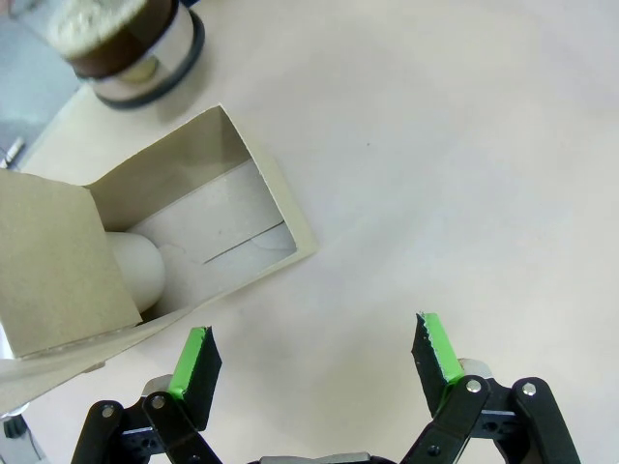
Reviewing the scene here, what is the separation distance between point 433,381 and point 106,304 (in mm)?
142

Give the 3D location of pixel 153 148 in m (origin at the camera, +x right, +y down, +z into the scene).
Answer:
(-0.082, -0.047, 0.168)

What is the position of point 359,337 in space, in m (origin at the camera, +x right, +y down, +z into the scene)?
(0.035, 0.070, 0.235)

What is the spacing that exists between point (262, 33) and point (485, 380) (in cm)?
29.0

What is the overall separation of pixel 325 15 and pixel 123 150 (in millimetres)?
208

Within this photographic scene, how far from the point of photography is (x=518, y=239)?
22.3 centimetres

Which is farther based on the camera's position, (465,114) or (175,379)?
(465,114)

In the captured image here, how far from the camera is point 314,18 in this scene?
255mm

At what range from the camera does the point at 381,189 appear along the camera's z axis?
9.42 inches

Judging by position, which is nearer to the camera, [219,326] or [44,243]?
[44,243]

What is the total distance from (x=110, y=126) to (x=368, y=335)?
0.931 feet

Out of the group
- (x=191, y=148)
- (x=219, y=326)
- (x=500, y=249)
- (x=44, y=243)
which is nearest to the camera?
(x=44, y=243)

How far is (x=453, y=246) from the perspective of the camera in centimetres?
23.0

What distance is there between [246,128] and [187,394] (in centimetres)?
20.8

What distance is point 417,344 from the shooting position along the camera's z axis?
127 mm

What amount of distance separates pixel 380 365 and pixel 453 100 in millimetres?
202

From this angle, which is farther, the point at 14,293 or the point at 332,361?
the point at 332,361

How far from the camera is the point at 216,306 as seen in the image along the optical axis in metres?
0.251

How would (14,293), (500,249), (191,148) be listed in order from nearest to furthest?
(14,293), (191,148), (500,249)

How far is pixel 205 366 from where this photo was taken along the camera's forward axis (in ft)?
0.389

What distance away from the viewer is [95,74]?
0.165 m

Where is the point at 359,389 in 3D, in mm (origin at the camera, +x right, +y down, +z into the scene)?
(36, 108, 232)

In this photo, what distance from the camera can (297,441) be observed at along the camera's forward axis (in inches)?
9.28
